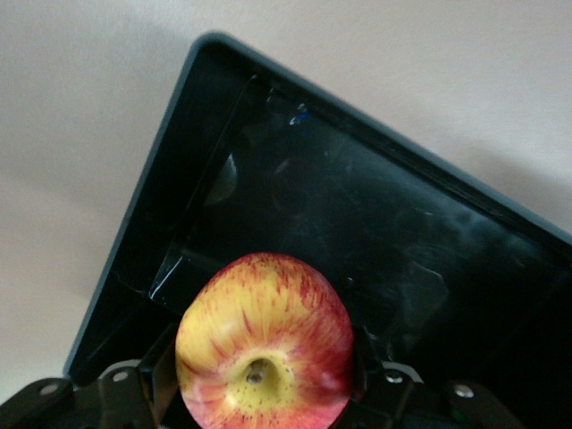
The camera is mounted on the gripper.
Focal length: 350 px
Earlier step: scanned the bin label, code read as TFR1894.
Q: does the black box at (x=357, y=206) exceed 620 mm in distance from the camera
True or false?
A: false
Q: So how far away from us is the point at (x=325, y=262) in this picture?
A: ~294 mm
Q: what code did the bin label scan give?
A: TFR1894
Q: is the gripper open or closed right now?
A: closed around an object
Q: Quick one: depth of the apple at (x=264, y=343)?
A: ~118 mm
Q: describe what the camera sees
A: A red and yellow apple sits between the gripper's dark fingers, over a black plastic bin on a pale surface.
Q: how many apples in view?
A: one
